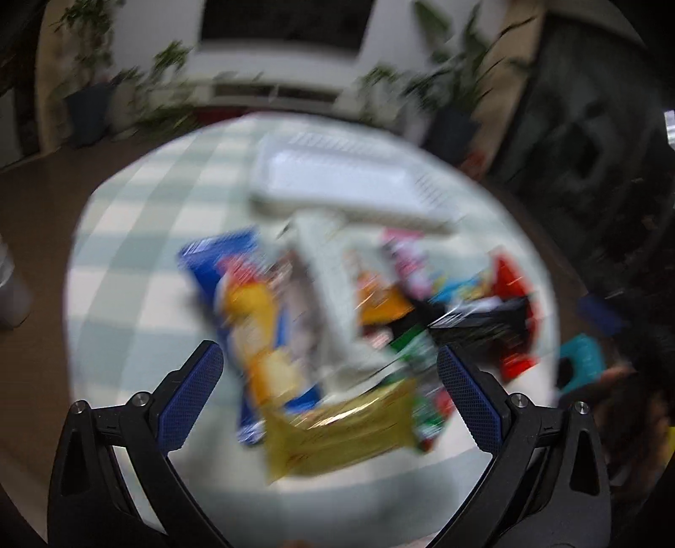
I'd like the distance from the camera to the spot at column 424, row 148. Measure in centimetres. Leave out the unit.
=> 222.9
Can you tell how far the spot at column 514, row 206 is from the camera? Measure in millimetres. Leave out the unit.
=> 2207
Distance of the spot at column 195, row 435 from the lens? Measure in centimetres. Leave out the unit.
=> 11.6
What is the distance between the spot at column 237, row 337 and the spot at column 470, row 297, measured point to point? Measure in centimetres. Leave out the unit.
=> 19.5
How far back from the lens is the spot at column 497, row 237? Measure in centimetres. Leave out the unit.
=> 37.4
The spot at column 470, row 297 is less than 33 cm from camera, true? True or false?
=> true
